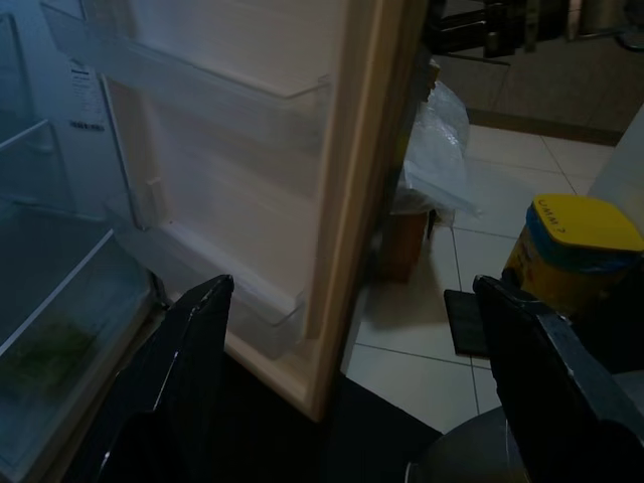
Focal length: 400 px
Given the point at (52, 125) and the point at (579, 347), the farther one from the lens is the point at (52, 125).
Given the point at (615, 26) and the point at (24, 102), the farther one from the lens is the point at (24, 102).
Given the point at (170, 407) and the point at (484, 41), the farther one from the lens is the point at (484, 41).
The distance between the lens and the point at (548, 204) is 1090 mm.
